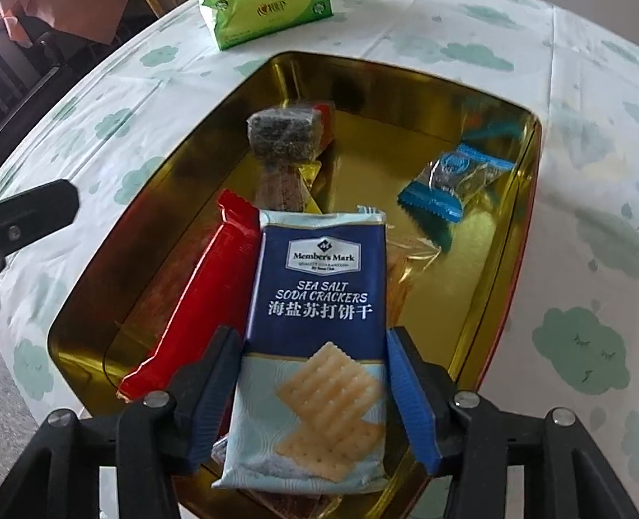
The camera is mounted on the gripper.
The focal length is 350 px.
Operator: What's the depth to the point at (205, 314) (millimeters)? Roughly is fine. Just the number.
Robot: 142
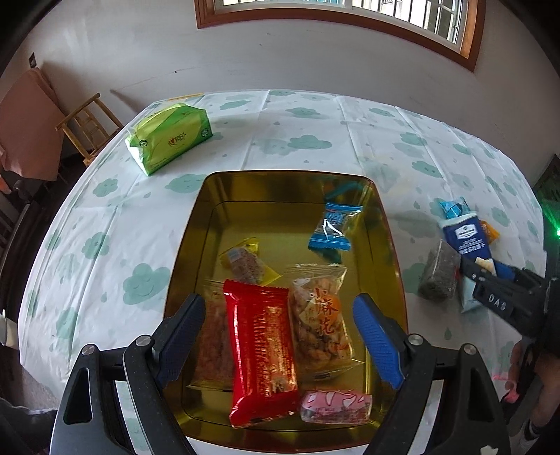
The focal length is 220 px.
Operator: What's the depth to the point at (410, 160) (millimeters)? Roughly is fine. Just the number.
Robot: 303
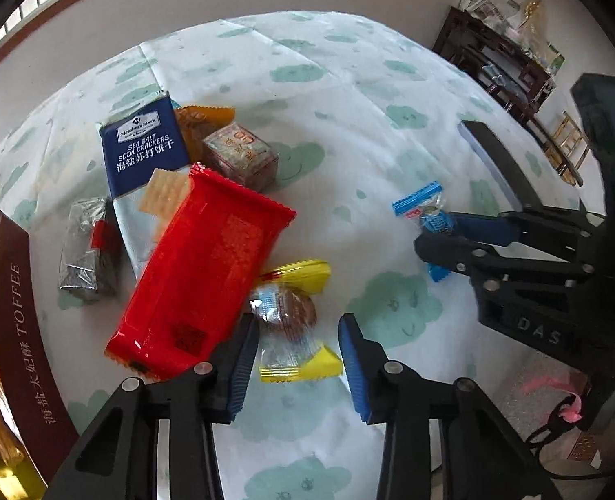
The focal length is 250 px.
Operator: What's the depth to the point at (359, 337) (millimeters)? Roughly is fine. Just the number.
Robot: 95
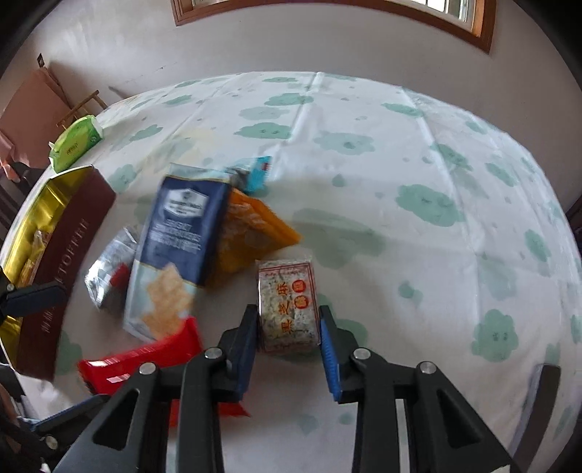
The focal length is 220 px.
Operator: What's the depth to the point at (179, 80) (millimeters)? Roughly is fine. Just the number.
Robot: 908
